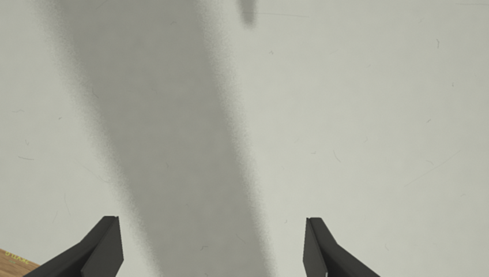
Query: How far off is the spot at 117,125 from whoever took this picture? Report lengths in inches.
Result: About 8.3 inches
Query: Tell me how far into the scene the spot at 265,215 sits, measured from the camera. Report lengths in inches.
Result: About 9.2 inches
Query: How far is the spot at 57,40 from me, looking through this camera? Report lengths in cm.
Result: About 19.6 centimeters
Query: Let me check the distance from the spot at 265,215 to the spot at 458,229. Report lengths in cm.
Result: About 14.5 centimeters
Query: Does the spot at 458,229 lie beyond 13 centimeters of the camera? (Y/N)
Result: Y
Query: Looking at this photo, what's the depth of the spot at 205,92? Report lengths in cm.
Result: About 20.8 centimeters
